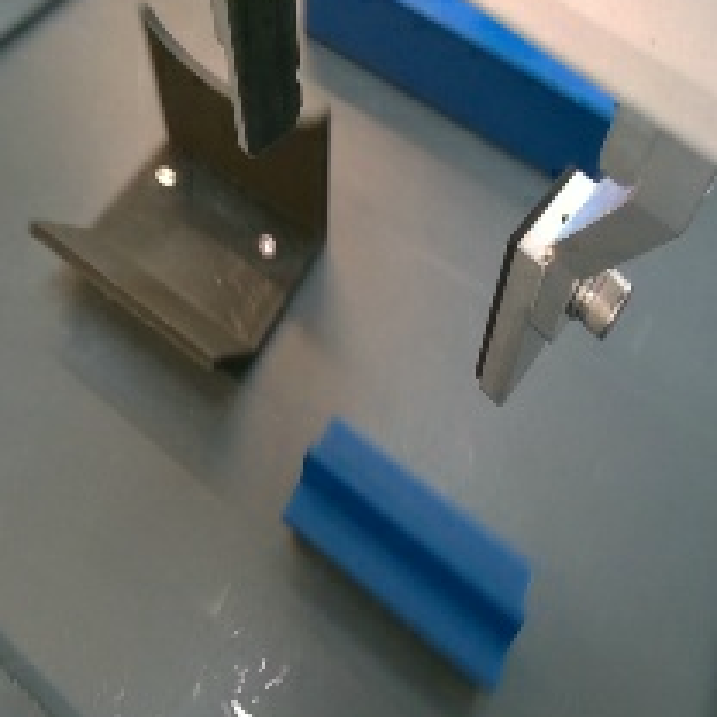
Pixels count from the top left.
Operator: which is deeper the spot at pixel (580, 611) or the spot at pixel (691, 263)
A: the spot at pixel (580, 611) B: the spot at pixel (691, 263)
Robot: B
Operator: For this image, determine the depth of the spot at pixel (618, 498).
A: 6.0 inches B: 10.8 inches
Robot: B
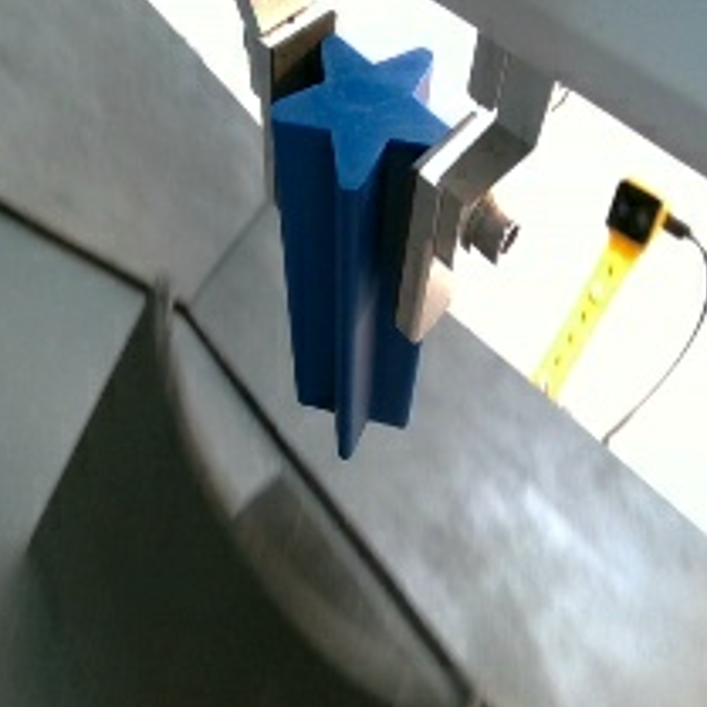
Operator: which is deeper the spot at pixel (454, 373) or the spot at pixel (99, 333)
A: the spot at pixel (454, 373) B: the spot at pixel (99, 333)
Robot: A
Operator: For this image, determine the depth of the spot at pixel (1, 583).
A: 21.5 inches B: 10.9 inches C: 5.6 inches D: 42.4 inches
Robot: C
